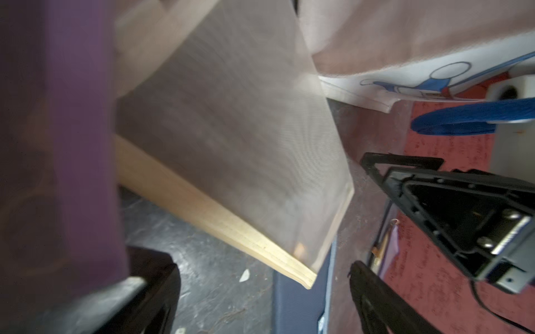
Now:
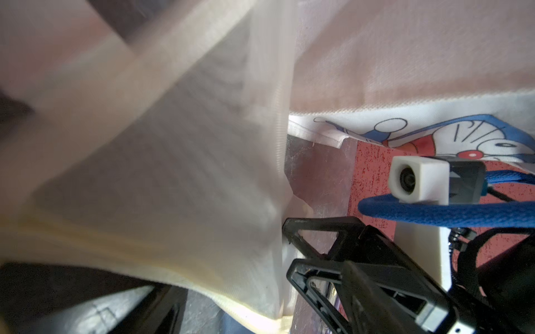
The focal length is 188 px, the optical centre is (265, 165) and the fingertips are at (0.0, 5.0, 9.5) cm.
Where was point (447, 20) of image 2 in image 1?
out of view
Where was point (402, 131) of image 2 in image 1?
[465, 74]
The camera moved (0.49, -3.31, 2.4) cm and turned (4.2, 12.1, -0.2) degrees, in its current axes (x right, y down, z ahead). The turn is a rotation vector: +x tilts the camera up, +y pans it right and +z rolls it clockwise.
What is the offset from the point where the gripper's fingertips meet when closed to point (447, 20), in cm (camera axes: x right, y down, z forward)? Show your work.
Same point in image 1: out of view, so can't triangulate
Depth: about 9.1 cm
Right of the camera: about 8.9 cm
Down from the camera: about -6.6 cm
Offset = (right, down, depth) - fingertips = (8.9, -6.6, 9.1) - (0.0, 5.0, 9.5) = (8.9, -11.6, -0.4) cm
Between the fingers? no
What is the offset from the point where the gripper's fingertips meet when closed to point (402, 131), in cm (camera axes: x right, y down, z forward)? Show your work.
Same point in image 1: (465, 74)
Lens distortion: small, but non-square pixels can throw off triangulation
Depth: about 15.3 cm
Right of the camera: about 11.2 cm
Down from the camera: about -2.6 cm
Offset = (right, down, depth) - fingertips = (11.2, -2.6, 15.3) - (0.0, 5.0, 9.5) = (11.2, -7.6, 5.8) cm
Between the fingers? no
